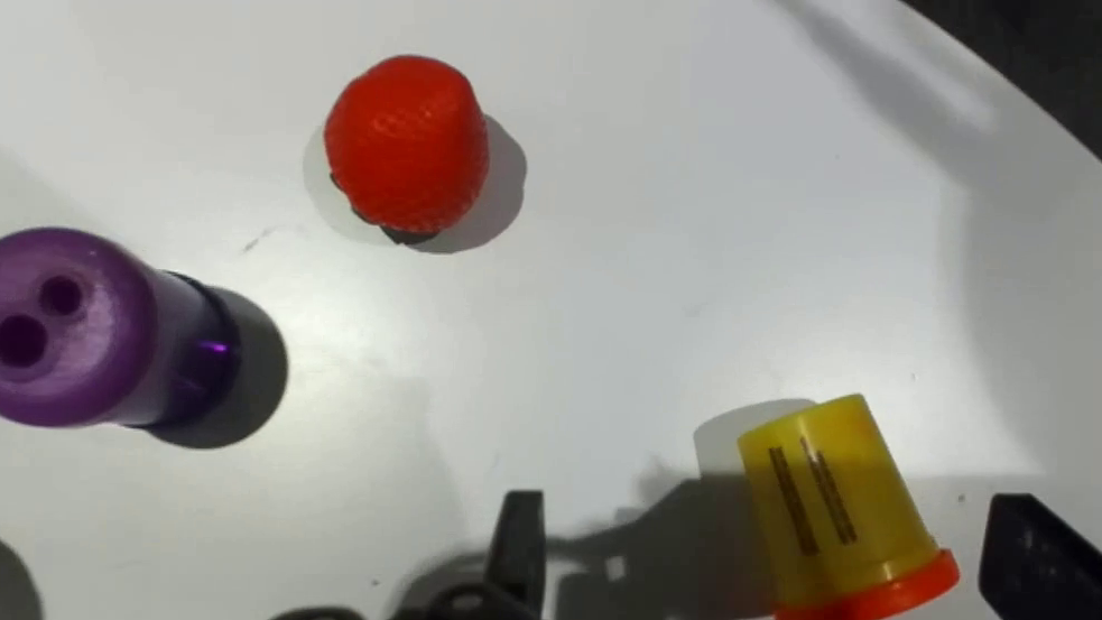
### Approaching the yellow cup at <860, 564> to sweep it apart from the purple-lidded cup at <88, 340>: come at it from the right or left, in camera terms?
left

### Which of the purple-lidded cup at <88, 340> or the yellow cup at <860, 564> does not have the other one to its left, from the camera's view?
the purple-lidded cup

